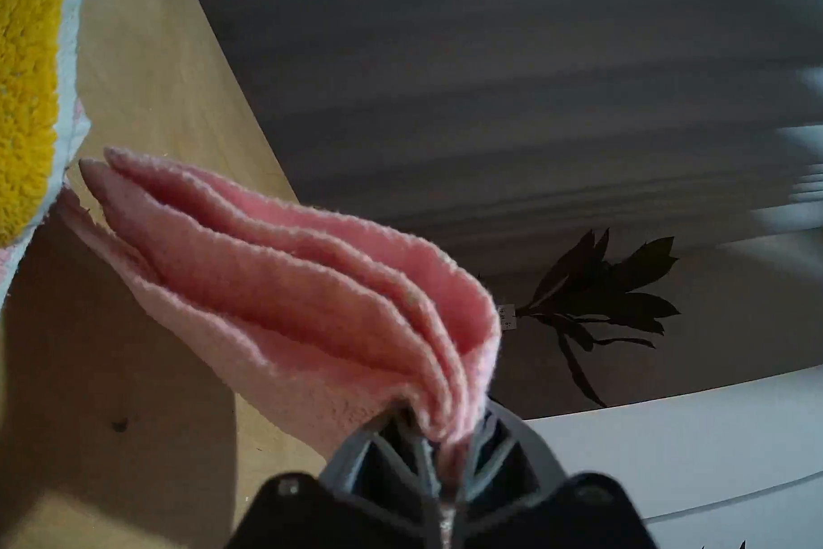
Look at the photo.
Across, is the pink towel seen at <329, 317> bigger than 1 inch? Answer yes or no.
Yes.
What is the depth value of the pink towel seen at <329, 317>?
About 0.121 metres.
